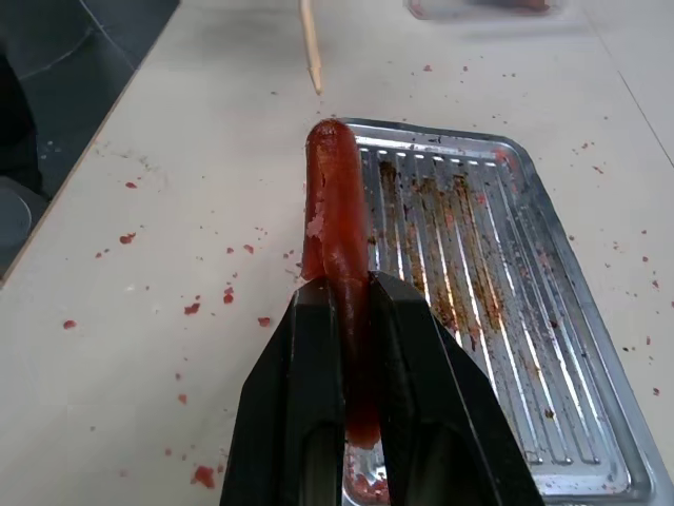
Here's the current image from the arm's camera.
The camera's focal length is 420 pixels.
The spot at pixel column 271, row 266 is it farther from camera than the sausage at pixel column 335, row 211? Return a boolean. true
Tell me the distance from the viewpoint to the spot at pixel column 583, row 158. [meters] ~0.299 m
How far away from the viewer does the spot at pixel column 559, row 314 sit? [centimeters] ~21.2 cm
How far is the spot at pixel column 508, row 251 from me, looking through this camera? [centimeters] ~23.4 cm
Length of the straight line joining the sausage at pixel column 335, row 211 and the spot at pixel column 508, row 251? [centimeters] ~16.4 cm
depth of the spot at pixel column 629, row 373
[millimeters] ~202 mm
